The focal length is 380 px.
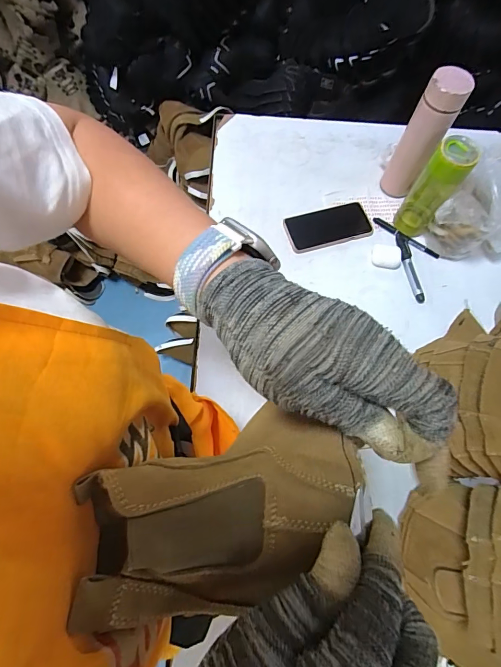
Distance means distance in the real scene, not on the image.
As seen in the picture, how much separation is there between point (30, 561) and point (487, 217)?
2.433 feet

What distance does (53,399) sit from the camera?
0.204m

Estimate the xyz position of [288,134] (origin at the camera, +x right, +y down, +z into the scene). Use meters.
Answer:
(0.086, -0.454, 0.851)

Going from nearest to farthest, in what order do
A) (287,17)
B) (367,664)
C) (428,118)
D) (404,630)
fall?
(367,664) < (404,630) < (428,118) < (287,17)

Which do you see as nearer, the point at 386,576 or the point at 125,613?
the point at 386,576

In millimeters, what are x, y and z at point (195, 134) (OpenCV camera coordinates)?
(-208, -750, 1413)

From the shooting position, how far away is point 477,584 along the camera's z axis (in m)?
0.380

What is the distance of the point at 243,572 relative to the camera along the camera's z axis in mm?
205

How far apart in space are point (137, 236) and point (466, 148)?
22.61 inches

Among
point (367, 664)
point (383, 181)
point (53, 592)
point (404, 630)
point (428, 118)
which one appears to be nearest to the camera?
point (367, 664)

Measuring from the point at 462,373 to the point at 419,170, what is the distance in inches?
17.35

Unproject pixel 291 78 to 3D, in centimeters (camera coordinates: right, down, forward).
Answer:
(14.5, -91.3, 133.2)

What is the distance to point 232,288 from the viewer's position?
0.708 ft

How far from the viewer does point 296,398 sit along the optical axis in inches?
7.54

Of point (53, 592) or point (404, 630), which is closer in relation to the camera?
point (404, 630)

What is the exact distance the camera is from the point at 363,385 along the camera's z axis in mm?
184

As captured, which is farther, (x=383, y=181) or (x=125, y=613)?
(x=383, y=181)

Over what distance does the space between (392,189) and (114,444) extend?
29.75 inches

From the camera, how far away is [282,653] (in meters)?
0.162

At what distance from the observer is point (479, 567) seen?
0.384 m

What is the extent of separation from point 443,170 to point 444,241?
153 millimetres

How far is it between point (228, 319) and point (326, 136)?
2.615 ft

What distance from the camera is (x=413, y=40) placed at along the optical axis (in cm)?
134.3
